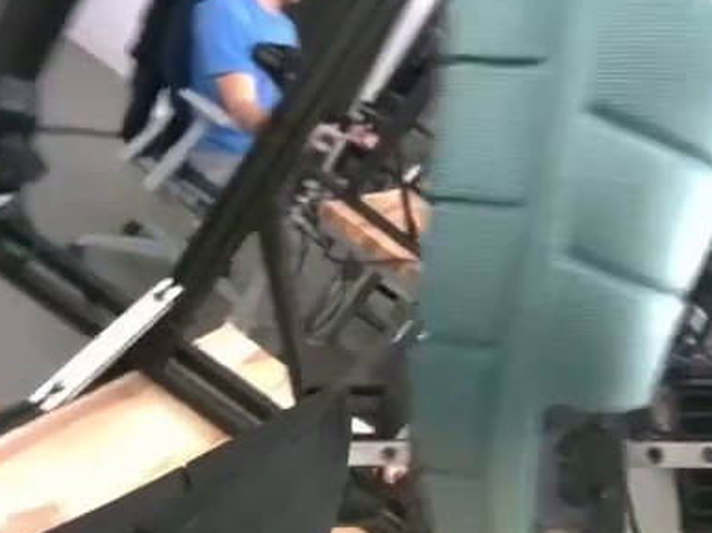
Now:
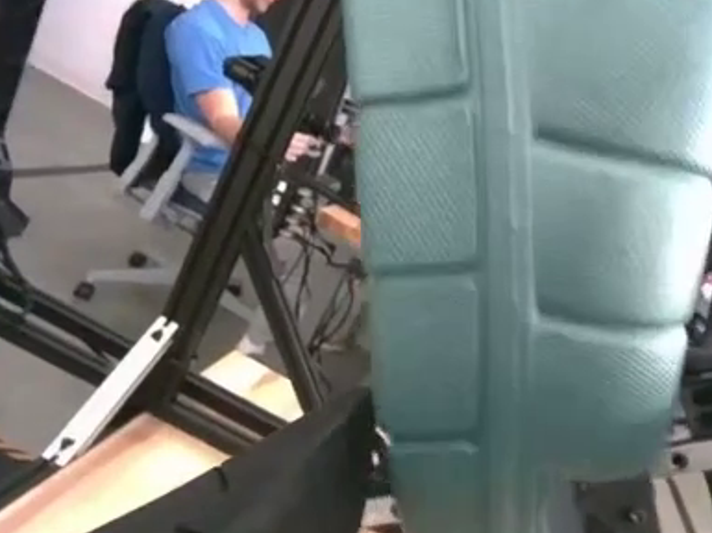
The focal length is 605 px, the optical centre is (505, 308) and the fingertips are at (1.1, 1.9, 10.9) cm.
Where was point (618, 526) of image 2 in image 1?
[587, 502]
